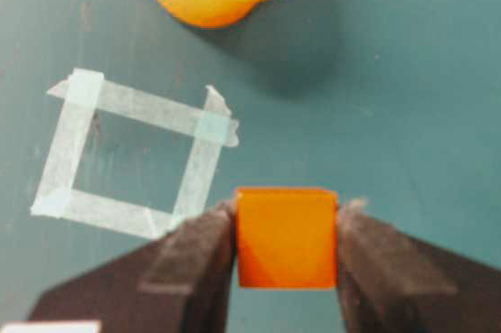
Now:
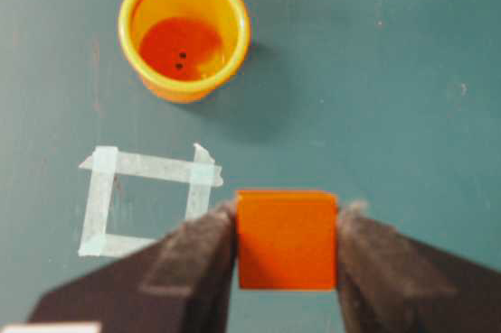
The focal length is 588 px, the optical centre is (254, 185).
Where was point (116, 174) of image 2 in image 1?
[97, 110]
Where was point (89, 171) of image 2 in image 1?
[61, 100]
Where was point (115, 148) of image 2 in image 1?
[100, 75]
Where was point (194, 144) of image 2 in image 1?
[207, 87]
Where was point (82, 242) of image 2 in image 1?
[38, 196]
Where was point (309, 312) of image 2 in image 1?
[324, 325]
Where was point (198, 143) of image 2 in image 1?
[212, 86]
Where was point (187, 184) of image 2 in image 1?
[191, 138]
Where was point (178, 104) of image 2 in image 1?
[195, 28]
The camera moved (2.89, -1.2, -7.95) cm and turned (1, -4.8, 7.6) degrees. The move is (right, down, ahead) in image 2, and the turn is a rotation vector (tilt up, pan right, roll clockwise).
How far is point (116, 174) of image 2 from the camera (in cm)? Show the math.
In image 1: (97, 110)
Lens distortion: small
Without the rotation = (97, 110) rotated by (-1, 4.8, -7.6) degrees = (141, 139)
Shift in y = 139 - 174 = -35 px
Pixels from centre = 139 - 185 = -46 px
Depth = (focal length · move down - pixels from centre · move ahead) / shift = (588 · (-1.2) - (-46) · (-7.95)) / (-35) = (-705.6 - 365.7) / (-35) = -1071.3 / (-35) = 30.6 cm
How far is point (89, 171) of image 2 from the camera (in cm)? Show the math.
In image 1: (61, 100)
Lens distortion: small
Without the rotation = (61, 100) rotated by (-1, 4.8, -7.6) degrees = (106, 135)
Shift in y = 135 - 171 = -36 px
Pixels from centre = 135 - 185 = -50 px
Depth = (focal length · move down - pixels from centre · move ahead) / shift = (588 · (-1.2) - (-50) · (-7.95)) / (-36) = (-705.6 - 397.5) / (-36) = -1103.1 / (-36) = 30.6 cm
